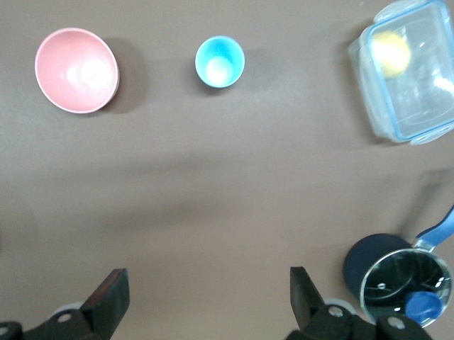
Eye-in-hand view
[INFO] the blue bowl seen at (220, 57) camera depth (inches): 19.5
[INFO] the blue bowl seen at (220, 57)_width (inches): 3.1
